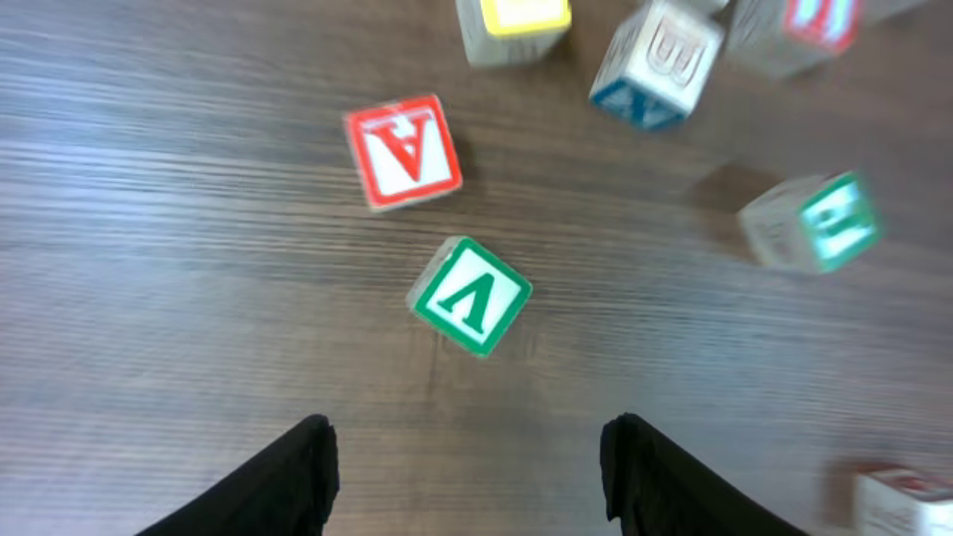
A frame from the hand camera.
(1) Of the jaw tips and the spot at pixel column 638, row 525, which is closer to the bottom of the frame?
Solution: The spot at pixel column 638, row 525.
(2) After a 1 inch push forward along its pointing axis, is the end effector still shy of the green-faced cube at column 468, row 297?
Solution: Yes.
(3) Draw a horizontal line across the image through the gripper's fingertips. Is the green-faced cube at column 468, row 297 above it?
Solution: Yes.
